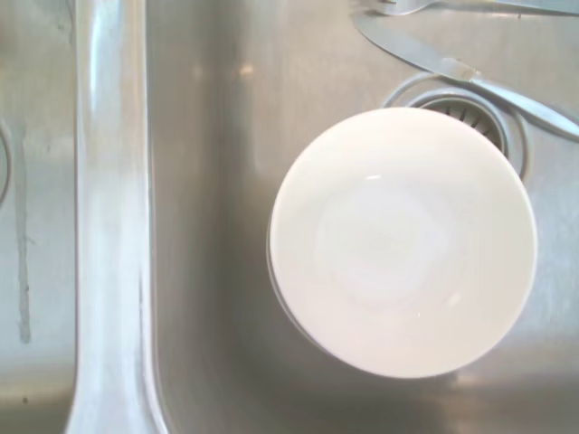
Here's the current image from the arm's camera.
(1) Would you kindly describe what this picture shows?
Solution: The picture shows a metal sink seen from above, with round white dishware beside the drain and some silver cutlery near the top right.
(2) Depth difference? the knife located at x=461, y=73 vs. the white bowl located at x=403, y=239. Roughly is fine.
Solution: Around 0.08 m, I think.
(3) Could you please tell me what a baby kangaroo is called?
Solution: A joey.
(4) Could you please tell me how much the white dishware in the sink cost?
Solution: I can't tell what it cost from the photo.
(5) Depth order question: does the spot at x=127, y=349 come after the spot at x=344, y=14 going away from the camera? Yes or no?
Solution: No.
